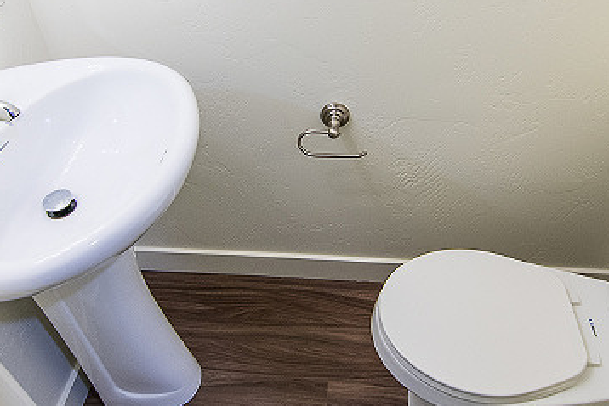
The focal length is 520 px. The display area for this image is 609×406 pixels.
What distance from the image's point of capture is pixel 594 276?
1.47 m

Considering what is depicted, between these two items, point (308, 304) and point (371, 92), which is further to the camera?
point (308, 304)

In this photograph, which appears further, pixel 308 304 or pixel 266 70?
pixel 308 304

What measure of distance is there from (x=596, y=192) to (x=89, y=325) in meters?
1.22

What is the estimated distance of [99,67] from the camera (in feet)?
3.36

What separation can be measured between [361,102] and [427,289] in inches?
17.6

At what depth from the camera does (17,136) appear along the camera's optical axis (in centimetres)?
94

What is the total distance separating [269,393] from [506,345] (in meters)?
0.65

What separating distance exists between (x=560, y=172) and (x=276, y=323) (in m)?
0.88

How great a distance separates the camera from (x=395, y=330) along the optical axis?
108 centimetres

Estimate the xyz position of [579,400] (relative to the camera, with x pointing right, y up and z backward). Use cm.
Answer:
(52, -37, -100)

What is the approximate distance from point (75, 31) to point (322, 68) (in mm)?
581

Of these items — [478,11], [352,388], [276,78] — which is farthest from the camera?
[352,388]

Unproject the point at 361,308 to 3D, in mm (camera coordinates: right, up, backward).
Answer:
(171, -312, -1584)

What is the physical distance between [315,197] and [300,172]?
10 cm

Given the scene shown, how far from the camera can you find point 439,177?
131cm

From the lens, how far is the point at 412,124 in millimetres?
1209

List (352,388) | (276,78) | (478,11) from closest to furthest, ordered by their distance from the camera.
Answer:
(478,11), (276,78), (352,388)

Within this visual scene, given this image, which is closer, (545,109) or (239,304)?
(545,109)

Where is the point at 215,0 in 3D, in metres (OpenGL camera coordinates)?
(-0.19, 0.43, -1.06)

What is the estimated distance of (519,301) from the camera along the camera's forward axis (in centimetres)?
111

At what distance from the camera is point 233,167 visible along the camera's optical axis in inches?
54.2

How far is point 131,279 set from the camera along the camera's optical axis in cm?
108
